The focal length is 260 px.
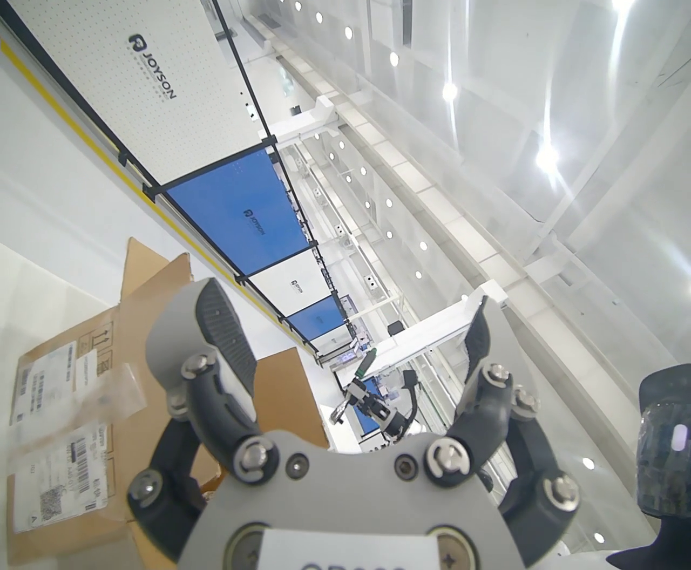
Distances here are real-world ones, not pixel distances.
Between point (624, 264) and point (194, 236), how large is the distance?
19.229 ft

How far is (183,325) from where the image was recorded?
0.085m

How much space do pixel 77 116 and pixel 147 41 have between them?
71.0 centimetres

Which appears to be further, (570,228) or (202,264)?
(570,228)

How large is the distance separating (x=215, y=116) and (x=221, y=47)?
46.3cm

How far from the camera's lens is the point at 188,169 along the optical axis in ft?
7.117

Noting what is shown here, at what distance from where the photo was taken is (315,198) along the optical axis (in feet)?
27.282

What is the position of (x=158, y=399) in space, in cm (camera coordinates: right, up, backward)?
(-18.2, -10.7, -23.3)

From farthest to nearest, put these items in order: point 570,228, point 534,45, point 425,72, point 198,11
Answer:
1. point 425,72
2. point 570,228
3. point 534,45
4. point 198,11

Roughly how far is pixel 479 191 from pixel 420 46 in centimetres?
308.9

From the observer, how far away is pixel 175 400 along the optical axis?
0.078 metres

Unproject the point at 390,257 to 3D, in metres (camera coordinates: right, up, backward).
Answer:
(1.200, 0.882, -8.064)

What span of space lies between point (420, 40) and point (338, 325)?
594.7 centimetres

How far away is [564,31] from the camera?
284.2 centimetres

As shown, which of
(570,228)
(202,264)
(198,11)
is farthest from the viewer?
(570,228)

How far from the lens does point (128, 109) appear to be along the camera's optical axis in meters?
1.696

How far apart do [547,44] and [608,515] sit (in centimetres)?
836.9

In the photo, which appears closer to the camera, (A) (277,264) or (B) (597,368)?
(A) (277,264)

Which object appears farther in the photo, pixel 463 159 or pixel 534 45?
pixel 463 159

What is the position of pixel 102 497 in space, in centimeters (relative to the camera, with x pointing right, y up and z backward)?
(-22.4, -19.0, -20.7)

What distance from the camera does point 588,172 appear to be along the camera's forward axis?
347.3 cm

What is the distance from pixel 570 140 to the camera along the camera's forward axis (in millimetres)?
3524

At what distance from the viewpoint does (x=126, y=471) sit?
214mm
